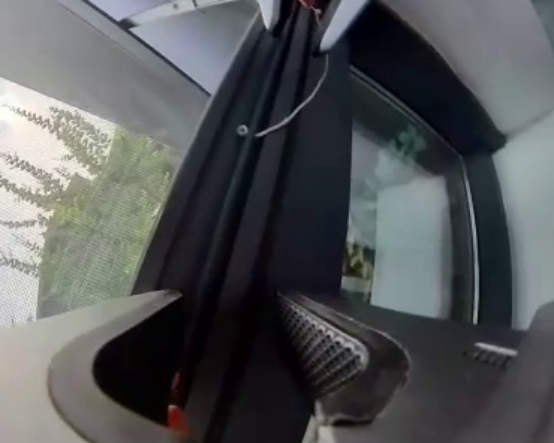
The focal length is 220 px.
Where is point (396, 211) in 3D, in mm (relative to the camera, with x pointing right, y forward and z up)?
(411, 760, 23)

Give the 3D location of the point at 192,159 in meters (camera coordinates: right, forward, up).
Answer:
(-0.042, 0.105, 0.031)

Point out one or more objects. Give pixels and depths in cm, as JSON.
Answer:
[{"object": "bar", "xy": [258, 184], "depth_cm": 11.7}]

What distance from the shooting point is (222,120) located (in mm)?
113

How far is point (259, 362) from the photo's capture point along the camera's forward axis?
105 millimetres

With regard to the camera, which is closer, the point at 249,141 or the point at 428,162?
the point at 249,141

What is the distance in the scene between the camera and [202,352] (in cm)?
9.5

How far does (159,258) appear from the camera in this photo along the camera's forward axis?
0.311 ft

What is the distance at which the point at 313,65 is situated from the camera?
0.15 metres

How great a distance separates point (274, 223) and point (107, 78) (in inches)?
21.54

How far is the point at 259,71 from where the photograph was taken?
0.13m

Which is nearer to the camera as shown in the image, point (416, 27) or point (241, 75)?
point (241, 75)

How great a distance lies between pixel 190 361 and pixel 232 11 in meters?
0.50

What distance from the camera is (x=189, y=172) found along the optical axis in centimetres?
10.3

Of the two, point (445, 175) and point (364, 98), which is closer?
point (364, 98)

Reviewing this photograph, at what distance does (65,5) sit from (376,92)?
0.75m

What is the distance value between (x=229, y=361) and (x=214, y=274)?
0.04 m

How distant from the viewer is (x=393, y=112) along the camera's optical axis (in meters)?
0.51
